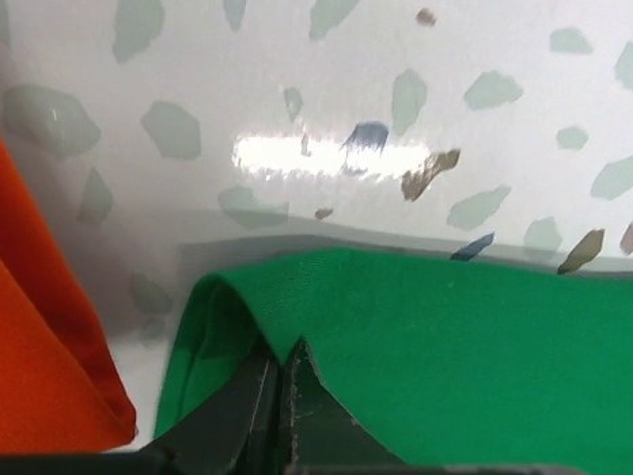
From the lens, the spot at pixel (228, 296) is about fourteen centimetres away.
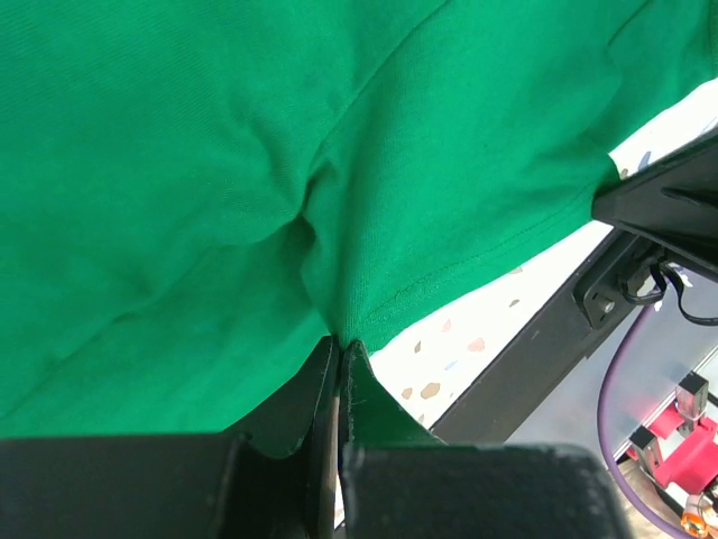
From the lens, the spot at pixel (184, 174) is about twelve centimetres away.
